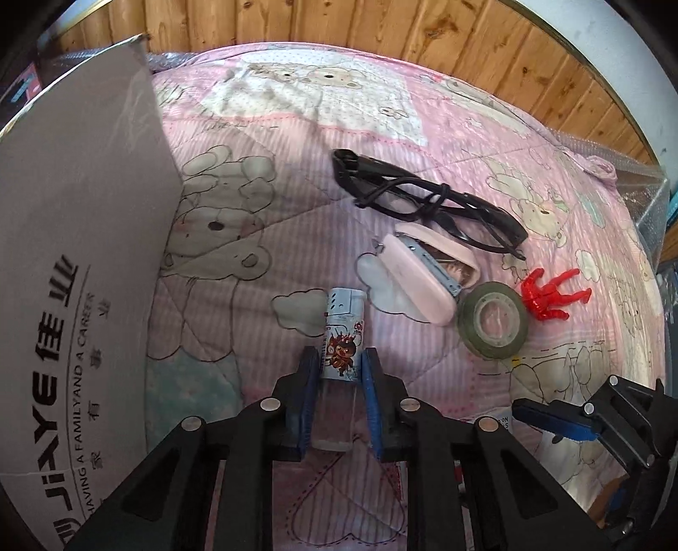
Operator: Point (466, 321) vs point (311, 390): is the first one farther from the camera?
A) No
B) Yes
Robot: B
Operator: the depth at point (487, 291)?
A) 0.14 m
B) 0.07 m
Robot: A
Operator: Which sits closer to the camera, point (467, 112) or point (412, 325), in this frame?
A) point (467, 112)
B) point (412, 325)
Robot: B
Operator: At what distance from the camera does point (334, 296) appear?
A) 0.14 m
B) 0.20 m
C) 0.46 m
D) 0.31 m
Robot: A
Operator: Distance of point (466, 321) relative to point (311, 390)?
A) 0.06 m
B) 0.15 m
C) 0.10 m
Robot: C
Operator: distance from point (487, 291) to point (517, 230)?
A) 0.08 m
B) 0.06 m
Robot: B
Operator: Need depth of point (517, 230) from the camera.
A) 0.04 m
B) 0.08 m
C) 0.28 m
D) 0.15 m
Robot: D
